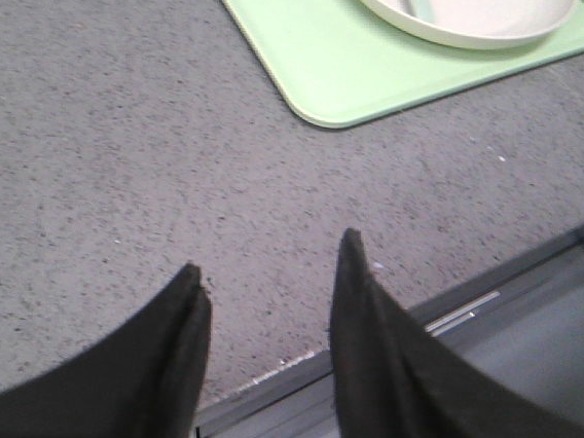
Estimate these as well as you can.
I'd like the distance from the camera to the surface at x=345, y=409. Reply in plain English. Looks like 4.2 inches.
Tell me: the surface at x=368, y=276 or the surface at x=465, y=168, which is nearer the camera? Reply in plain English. Going with the surface at x=368, y=276.
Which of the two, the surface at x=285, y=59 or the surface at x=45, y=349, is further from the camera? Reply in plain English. The surface at x=285, y=59, it's more distant.
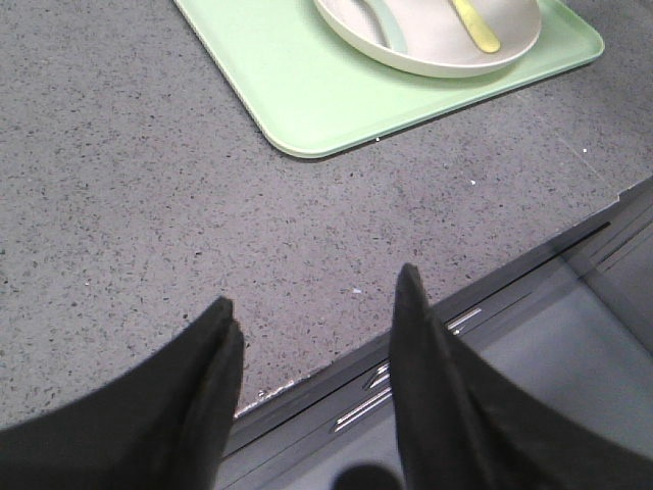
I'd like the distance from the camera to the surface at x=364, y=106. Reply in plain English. Looks like 16.0 inches.
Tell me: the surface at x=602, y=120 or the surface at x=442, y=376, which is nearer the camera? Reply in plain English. Going with the surface at x=442, y=376.
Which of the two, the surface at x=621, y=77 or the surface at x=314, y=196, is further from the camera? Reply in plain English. The surface at x=621, y=77, it's more distant.
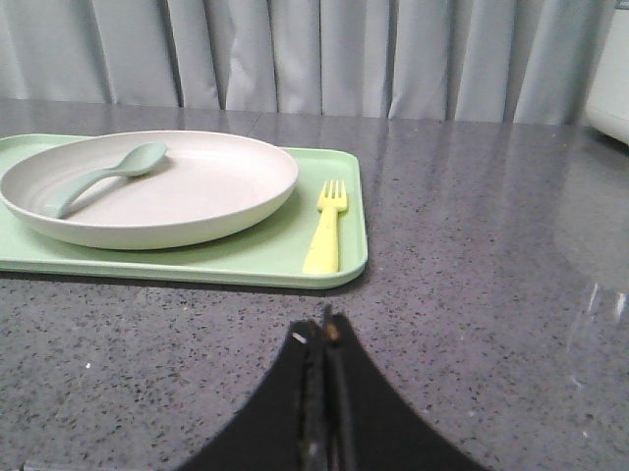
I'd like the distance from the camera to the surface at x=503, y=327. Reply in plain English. Looks like 10.6 inches.
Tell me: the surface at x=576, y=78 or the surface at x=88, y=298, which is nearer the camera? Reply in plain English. Going with the surface at x=88, y=298.
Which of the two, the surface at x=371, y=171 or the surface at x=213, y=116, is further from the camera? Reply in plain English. The surface at x=213, y=116, it's more distant.
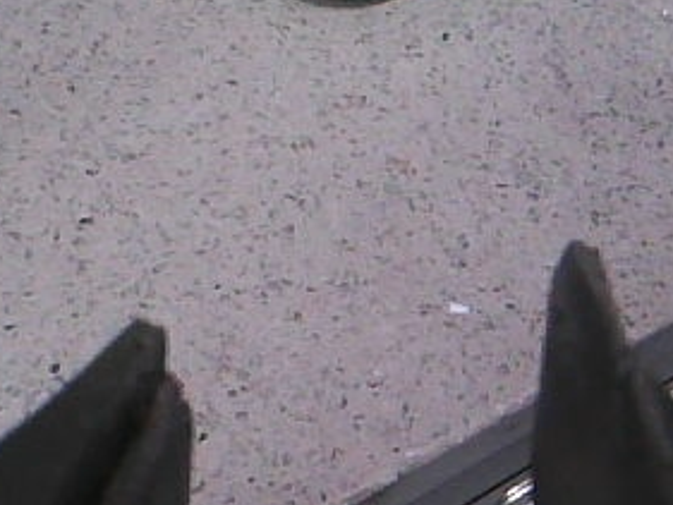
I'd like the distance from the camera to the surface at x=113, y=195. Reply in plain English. Looks like 12.6 inches.
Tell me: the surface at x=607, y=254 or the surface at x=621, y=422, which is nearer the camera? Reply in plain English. Going with the surface at x=621, y=422.
